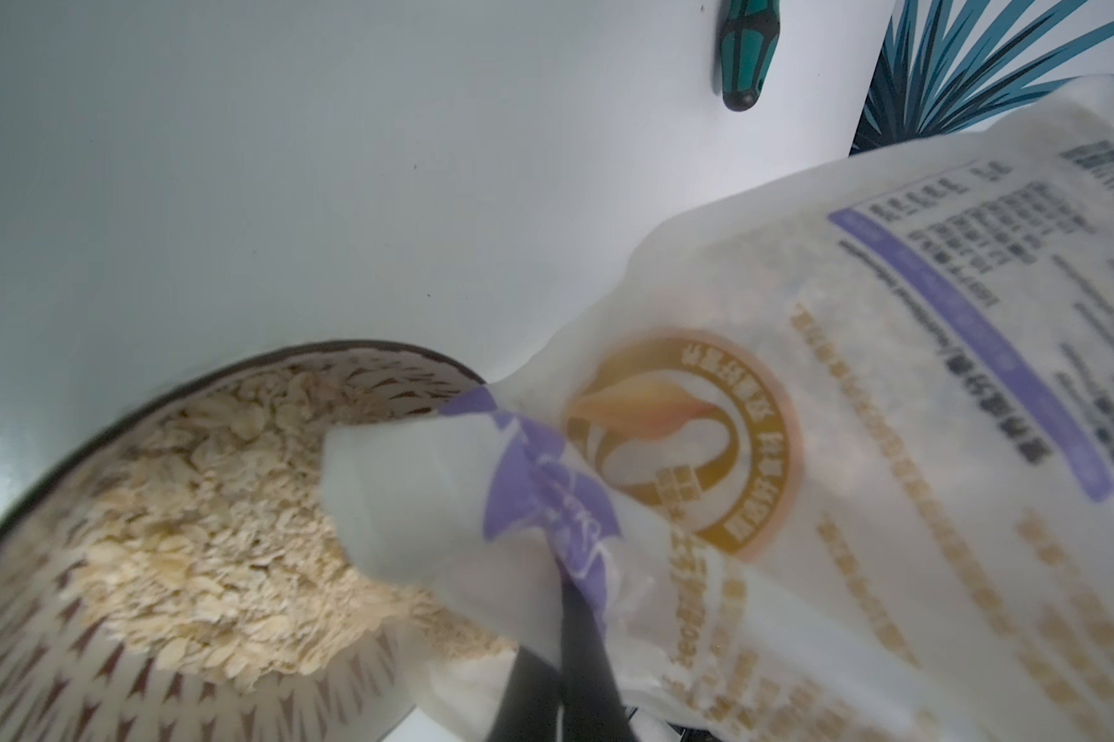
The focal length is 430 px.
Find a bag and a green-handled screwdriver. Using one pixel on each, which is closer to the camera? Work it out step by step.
Bag: pixel (875, 407), depth ≈ 6.9 cm
Green-handled screwdriver: pixel (744, 48), depth ≈ 23.6 cm
Compare the depths: 6.9 < 23.6
Closer to the camera: bag
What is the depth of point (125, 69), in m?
0.090
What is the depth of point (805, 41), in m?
0.334
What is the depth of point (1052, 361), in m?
0.063
